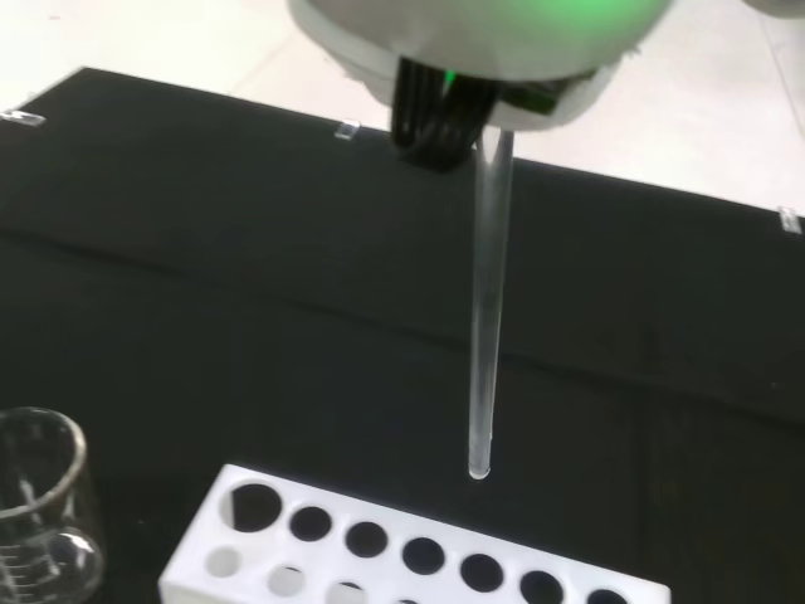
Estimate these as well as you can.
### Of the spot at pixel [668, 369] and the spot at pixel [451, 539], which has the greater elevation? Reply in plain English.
The spot at pixel [451, 539] is higher.

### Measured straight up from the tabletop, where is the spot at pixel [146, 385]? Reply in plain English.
Its height is 0.0 centimeters.

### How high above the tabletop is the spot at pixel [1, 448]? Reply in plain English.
Its height is 7.8 centimeters.

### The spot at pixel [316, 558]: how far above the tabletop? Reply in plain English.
Its height is 8.8 centimeters.

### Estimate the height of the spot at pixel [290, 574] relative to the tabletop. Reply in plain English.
It's 8.6 centimeters up.

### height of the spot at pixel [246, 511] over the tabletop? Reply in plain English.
Its height is 8.4 centimeters.

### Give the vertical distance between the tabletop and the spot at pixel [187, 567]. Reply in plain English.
Its height is 8.8 centimeters.

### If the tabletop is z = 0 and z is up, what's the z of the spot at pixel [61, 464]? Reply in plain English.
Its height is 7.0 centimeters.

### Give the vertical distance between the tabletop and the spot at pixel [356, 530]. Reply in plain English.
It's 8.5 centimeters up.

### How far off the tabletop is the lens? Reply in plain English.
The camera is at 41.1 centimeters.

